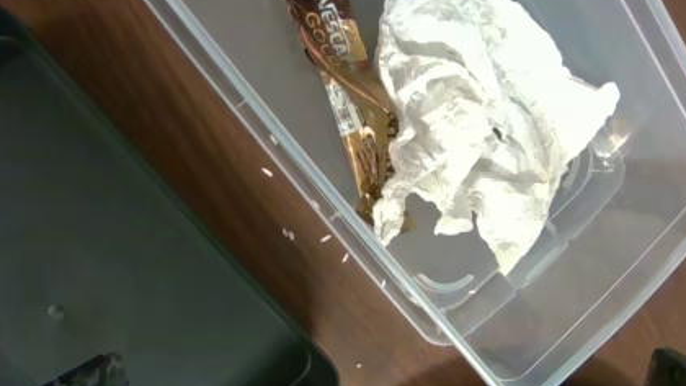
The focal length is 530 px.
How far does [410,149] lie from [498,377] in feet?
0.415

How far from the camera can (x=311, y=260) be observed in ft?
1.075

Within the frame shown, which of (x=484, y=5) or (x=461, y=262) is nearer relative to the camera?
(x=484, y=5)

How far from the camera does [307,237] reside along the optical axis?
0.326m

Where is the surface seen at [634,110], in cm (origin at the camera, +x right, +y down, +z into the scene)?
(17.9, -5.1, 31.0)

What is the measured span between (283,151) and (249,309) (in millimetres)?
96

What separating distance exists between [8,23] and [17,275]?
0.414ft

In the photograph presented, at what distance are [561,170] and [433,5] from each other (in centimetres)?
13.8

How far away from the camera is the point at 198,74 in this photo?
304mm

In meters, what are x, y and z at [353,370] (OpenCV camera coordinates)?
(0.007, 0.113, 0.339)

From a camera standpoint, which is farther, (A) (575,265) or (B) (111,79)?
(A) (575,265)

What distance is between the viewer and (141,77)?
0.977 ft

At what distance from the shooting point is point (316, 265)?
0.328 metres

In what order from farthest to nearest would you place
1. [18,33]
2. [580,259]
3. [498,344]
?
[580,259]
[498,344]
[18,33]

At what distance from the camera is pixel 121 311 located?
304 mm

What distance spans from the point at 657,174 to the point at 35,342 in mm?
373

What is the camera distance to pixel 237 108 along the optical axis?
30.9 cm

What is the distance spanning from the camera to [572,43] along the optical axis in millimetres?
316

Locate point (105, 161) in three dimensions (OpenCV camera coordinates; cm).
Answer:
(-12.6, -1.7, 29.5)

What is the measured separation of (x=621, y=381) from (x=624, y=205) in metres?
0.148

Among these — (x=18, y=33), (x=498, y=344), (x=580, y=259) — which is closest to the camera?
(x=18, y=33)

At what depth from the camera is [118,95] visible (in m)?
0.296

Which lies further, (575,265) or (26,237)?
(575,265)
